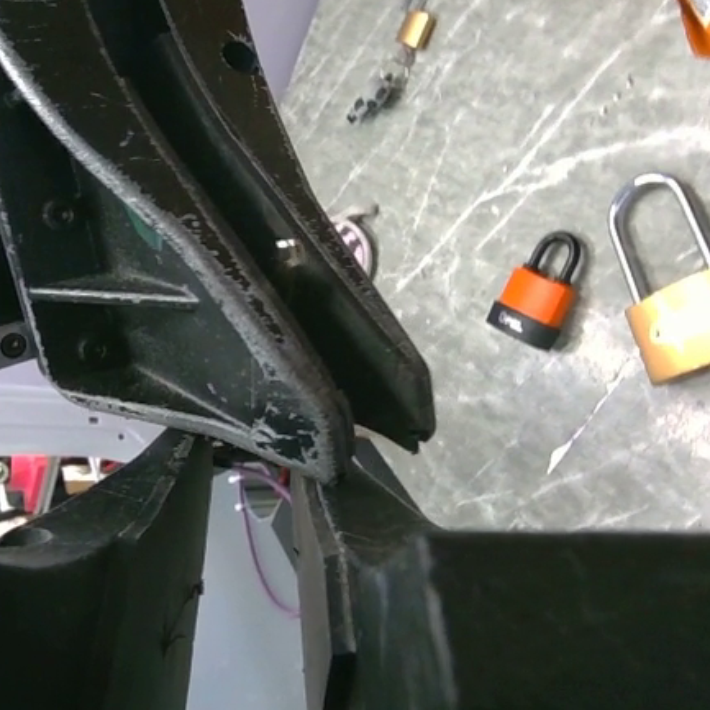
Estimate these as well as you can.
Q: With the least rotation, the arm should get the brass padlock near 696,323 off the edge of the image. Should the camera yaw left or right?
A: left
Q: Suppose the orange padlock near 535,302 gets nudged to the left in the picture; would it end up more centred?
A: yes
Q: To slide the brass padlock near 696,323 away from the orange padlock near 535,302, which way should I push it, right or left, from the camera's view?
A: right
